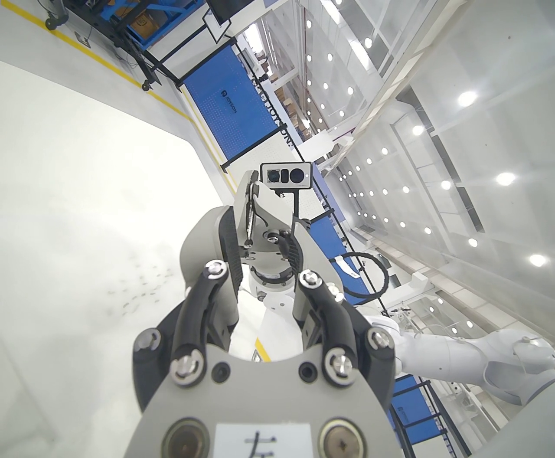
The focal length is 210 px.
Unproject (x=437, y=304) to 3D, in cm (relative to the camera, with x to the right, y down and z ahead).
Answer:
(444.7, 200.8, 527.1)

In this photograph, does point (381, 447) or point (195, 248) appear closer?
point (381, 447)

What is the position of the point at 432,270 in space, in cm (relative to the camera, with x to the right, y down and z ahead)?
(439.0, 111.8, 540.8)

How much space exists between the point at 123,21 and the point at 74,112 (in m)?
2.35

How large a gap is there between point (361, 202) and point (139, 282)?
288.79 inches

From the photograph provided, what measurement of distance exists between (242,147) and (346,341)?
10.778 feet

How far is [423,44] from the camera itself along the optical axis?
290.5 centimetres

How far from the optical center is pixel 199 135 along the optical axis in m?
2.95

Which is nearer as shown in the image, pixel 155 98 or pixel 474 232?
pixel 155 98

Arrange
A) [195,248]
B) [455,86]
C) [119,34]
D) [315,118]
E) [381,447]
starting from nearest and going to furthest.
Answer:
[381,447]
[195,248]
[119,34]
[455,86]
[315,118]

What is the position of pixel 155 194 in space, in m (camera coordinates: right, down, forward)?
(-0.221, -0.067, 0.394)

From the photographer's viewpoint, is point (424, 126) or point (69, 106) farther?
point (424, 126)

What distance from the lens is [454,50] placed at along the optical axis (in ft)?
9.21

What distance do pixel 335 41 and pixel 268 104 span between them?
3148 mm

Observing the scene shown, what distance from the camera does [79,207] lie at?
244 millimetres

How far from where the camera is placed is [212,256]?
10.1cm

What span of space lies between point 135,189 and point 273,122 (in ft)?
9.68

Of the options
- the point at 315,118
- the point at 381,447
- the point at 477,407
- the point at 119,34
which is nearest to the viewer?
the point at 381,447

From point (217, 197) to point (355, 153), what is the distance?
6.84 meters

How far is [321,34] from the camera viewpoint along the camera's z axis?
182.16 inches

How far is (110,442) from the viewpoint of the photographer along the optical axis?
168 millimetres

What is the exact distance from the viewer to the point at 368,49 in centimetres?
407.2

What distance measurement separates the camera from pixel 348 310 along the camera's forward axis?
0.09 meters
